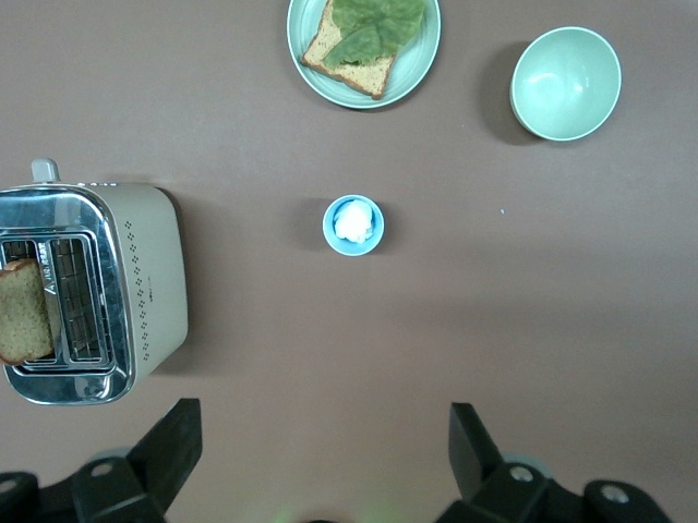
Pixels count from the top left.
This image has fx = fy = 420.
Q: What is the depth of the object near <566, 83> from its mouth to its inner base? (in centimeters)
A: 4
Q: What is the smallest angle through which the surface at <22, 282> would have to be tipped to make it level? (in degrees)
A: 67
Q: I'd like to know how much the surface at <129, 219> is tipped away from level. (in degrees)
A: 90
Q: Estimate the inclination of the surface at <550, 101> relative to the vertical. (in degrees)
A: 85
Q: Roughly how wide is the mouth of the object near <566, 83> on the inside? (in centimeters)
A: 13
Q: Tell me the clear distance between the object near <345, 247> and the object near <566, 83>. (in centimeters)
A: 21
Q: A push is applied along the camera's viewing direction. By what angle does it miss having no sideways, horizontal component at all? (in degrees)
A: 10
